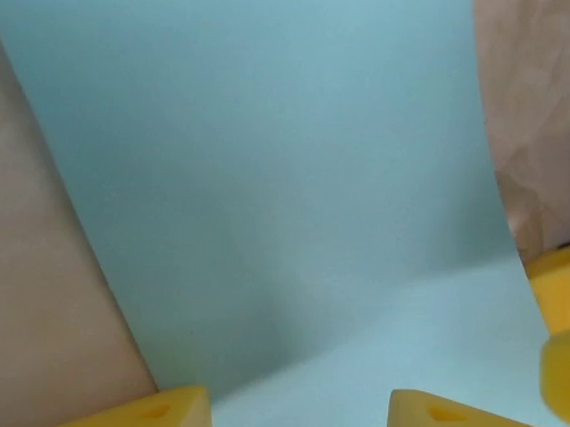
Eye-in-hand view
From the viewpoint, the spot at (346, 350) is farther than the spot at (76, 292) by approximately 36 millimetres.
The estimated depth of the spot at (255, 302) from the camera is 97 millimetres.
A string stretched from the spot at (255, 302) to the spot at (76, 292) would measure 33 millimetres.
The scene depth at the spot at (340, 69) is 99 millimetres.
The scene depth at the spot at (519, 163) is 141 millimetres.
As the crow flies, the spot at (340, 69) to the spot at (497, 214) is 69 millimetres.
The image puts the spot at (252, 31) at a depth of 87 millimetres.
